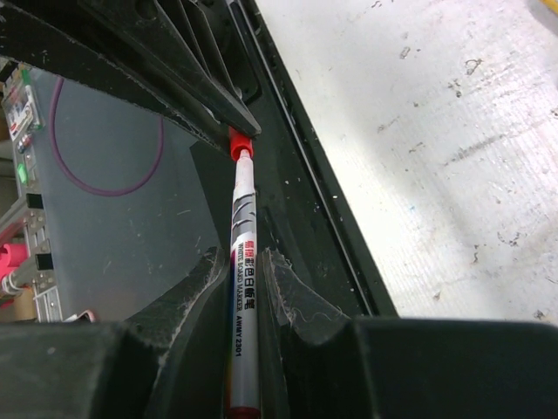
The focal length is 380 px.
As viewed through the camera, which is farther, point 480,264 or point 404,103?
point 404,103

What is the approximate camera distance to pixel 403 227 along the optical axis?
0.345 metres

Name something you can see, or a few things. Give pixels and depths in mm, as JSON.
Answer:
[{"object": "silver marker", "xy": [243, 236], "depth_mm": 146}]

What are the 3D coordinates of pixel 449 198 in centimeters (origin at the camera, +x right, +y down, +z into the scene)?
(14.2, -0.9, 32.8)

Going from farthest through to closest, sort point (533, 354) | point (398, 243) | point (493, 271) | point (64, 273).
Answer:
point (64, 273) → point (398, 243) → point (493, 271) → point (533, 354)

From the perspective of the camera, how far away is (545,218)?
294 millimetres

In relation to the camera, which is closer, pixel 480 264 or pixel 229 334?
pixel 229 334

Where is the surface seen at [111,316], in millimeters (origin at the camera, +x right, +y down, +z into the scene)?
(-251, 160, 548)

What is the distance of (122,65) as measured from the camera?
6.13 inches

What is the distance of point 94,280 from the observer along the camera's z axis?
578mm

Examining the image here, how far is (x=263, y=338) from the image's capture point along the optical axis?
100 millimetres

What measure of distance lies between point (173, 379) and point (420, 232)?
32.1 centimetres

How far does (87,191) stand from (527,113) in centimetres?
59.4

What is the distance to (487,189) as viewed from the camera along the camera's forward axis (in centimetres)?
31.4

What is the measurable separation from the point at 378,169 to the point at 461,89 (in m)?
0.094

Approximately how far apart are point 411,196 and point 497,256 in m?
0.080

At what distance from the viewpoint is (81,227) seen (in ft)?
1.998

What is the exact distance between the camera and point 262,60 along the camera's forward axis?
43.6 cm
